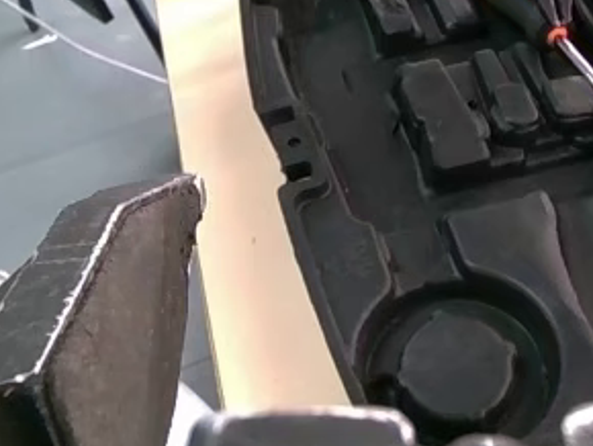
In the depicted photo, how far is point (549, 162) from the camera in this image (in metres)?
0.278

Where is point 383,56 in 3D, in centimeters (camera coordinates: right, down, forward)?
(3.6, -6.8, 32.7)

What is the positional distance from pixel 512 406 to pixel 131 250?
0.168 meters

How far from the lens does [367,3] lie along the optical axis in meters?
0.333

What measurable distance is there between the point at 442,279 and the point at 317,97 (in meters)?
0.104

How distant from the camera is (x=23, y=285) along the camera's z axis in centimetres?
7.0

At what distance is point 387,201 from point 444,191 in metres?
0.020

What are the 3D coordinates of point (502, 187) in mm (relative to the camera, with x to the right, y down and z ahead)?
(72, -12, 277)

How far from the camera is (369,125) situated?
1.001 ft

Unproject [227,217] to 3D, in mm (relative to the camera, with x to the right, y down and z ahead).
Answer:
(-24, -2, 297)

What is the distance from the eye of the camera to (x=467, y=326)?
9.29 inches

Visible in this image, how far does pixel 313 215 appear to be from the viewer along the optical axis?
0.263m

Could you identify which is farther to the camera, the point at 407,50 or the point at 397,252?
the point at 407,50

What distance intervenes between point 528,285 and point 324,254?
0.063 m

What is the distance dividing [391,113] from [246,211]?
6.6cm

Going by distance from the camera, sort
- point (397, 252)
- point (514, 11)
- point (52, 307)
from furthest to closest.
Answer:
point (514, 11), point (397, 252), point (52, 307)

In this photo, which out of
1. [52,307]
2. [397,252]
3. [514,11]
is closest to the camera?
[52,307]

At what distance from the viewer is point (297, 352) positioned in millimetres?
261

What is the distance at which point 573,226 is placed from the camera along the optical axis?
0.858 ft

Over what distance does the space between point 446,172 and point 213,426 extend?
0.229 metres

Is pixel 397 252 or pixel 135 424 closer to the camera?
pixel 135 424

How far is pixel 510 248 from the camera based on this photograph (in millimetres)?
243

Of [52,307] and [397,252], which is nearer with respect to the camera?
[52,307]
